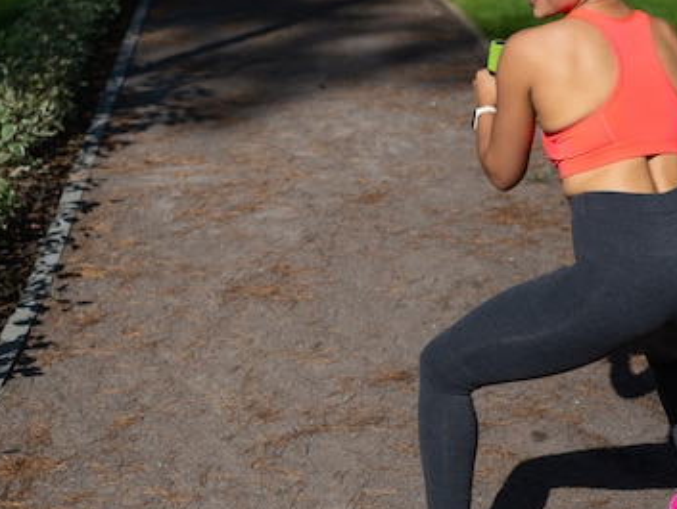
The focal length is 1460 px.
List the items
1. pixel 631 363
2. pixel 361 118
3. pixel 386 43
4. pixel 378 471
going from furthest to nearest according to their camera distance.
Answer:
pixel 386 43, pixel 361 118, pixel 631 363, pixel 378 471

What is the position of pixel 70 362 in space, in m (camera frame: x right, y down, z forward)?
(-1.16, 0.46, 6.26)

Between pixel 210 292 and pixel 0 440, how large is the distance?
1768 millimetres

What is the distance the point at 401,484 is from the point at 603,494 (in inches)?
27.6

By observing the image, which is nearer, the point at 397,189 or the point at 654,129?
the point at 654,129

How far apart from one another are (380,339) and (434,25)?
7.80 meters

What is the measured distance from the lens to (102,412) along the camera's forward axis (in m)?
5.76

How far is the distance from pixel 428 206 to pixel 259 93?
321cm

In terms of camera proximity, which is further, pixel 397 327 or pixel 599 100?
pixel 397 327

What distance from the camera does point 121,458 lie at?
537 centimetres

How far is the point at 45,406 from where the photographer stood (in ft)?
19.1

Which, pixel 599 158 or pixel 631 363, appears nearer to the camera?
pixel 599 158

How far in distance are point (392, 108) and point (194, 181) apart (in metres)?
2.31

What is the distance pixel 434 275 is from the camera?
7280 mm

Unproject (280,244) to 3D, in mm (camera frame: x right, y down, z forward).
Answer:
(-306, -51, 7754)

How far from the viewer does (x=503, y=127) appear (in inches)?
150

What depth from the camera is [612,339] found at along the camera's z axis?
149 inches

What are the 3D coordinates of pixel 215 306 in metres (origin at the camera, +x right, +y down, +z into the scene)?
(-0.58, 0.25, 6.90)

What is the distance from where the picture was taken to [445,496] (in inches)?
161

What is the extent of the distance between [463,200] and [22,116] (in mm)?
2939

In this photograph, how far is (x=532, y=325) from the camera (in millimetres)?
3800

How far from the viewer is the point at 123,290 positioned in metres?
7.09

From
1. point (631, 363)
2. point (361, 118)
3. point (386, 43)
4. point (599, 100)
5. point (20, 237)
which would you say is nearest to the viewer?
point (599, 100)
